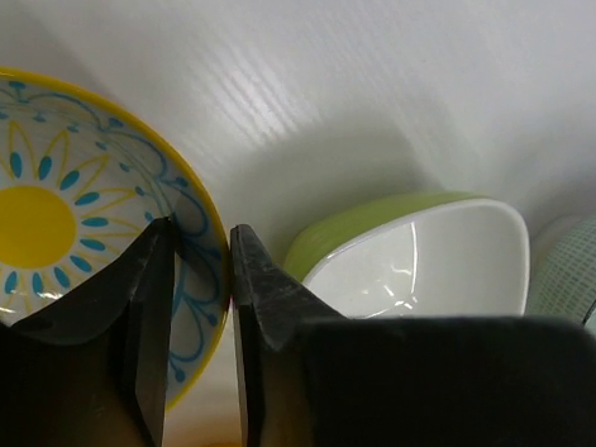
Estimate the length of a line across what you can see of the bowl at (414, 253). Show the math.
Actual size ≈ 9.1 cm
Edge pixels: (287, 254), (528, 254)
Size in pixels = 528 − 287 = 241 px
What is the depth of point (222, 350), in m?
0.22
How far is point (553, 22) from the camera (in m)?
0.21
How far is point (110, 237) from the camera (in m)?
0.16
